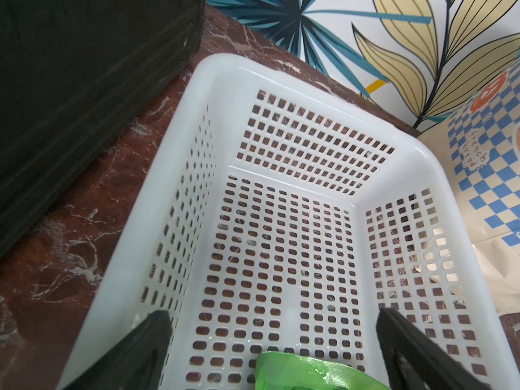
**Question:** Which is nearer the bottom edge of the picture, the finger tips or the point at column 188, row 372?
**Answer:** The point at column 188, row 372 is closer to the bottom edge than the finger tips.

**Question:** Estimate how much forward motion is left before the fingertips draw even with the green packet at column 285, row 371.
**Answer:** The green packet at column 285, row 371: 37 mm.

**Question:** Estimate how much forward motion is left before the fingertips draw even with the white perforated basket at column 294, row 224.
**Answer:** The white perforated basket at column 294, row 224: 151 mm.

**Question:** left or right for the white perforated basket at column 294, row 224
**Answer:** For the white perforated basket at column 294, row 224, it's right.

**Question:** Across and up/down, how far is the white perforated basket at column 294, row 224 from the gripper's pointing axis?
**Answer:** It's 25 mm right and 57 mm down.

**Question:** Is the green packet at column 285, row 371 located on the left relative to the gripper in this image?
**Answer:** No

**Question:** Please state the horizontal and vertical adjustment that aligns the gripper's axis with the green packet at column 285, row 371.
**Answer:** The gripper should go 10 mm right and 117 mm down.

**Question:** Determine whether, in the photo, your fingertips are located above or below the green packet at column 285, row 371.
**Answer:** The fingertips appear above the green packet at column 285, row 371 in the photo.

